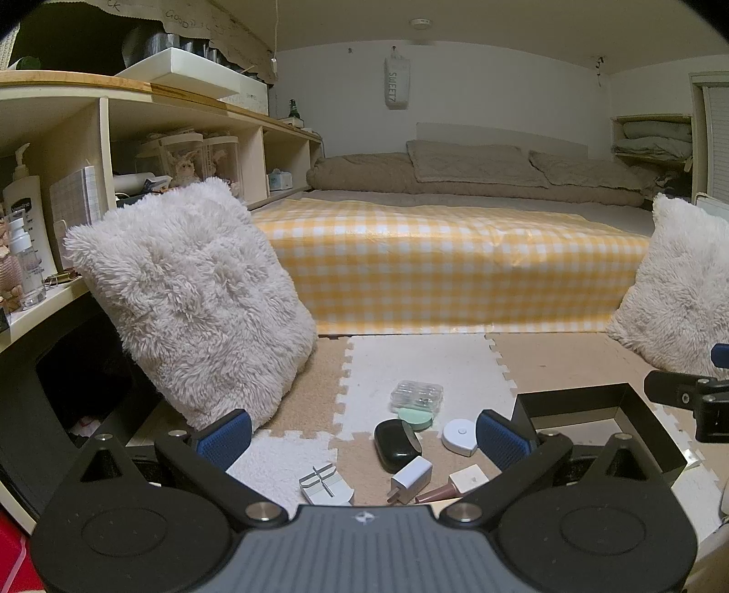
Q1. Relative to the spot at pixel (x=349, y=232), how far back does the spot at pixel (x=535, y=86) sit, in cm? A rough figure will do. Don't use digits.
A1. eighty-nine centimetres

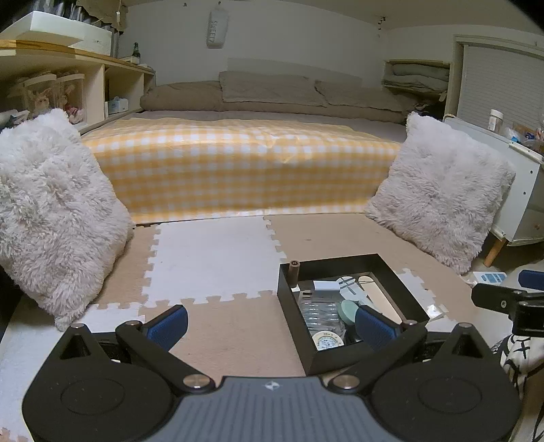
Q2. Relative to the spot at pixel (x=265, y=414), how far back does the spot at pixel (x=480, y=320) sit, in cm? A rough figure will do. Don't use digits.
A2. thirty-five centimetres

